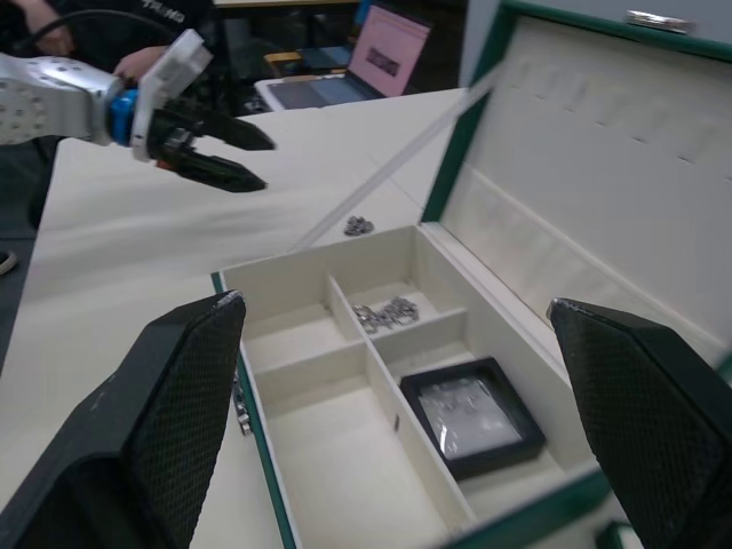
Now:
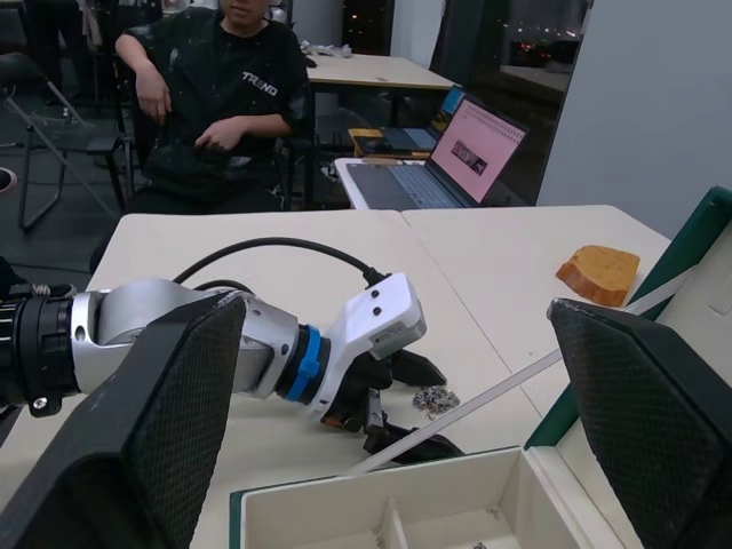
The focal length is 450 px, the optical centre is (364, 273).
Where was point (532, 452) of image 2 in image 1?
[422, 225]
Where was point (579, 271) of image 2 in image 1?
hidden
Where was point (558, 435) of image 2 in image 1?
[438, 213]
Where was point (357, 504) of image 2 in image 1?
[303, 277]
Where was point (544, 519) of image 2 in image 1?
[434, 264]
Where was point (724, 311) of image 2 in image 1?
[518, 84]
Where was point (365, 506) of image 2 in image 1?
[310, 278]
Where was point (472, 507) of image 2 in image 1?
[390, 279]
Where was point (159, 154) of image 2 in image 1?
hidden
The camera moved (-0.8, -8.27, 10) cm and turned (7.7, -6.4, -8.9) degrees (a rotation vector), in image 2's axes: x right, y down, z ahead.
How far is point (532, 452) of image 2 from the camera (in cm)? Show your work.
In image 1: (422, 225)
Lens distortion: small
Corrected for the turn = (422, 225) rotated by (-7.7, 6.4, 8.9) degrees = (476, 299)
Shift in y = 299 - 452 = -153 px
Pixels from centre = 299 - 273 = 26 px
Depth = (focal length × move down - pixels from centre × move ahead) / shift = (450 × (-8.27) - 26 × 10) / (-153) = (-3721.5 - 260) / (-153) = -3981.5 / (-153) = 26.0 cm
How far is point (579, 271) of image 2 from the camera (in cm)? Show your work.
In image 1: hidden, so can't triangulate
Estimated depth ≈ 52.2 cm
